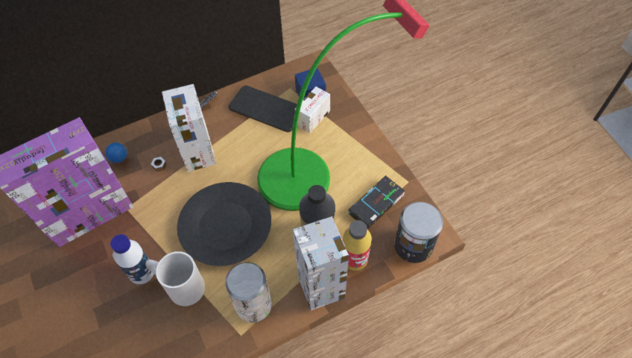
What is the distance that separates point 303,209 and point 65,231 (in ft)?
1.502

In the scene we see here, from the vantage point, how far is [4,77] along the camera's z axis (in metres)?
1.275

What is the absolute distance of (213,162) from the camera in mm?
1133

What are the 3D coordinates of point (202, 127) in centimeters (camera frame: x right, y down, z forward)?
(-21.5, -9.8, 102.9)

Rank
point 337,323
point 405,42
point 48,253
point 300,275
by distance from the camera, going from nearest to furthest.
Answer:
point 300,275
point 48,253
point 337,323
point 405,42

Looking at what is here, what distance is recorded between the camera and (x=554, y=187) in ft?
6.963

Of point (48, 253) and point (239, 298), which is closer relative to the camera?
point (239, 298)

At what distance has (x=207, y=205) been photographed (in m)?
1.081

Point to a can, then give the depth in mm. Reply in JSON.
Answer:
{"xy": [249, 291], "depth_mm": 864}

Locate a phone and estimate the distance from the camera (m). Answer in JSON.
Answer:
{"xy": [264, 108], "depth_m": 1.208}

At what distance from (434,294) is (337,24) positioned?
1.389 meters

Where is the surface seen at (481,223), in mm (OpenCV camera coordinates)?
(620, 167, 2045)

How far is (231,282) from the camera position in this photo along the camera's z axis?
87.3cm

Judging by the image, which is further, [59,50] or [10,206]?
[59,50]

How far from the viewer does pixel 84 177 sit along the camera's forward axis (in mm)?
948

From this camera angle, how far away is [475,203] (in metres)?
2.089

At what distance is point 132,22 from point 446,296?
1328 millimetres

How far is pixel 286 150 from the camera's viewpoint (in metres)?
1.135

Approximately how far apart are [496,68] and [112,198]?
193.9cm
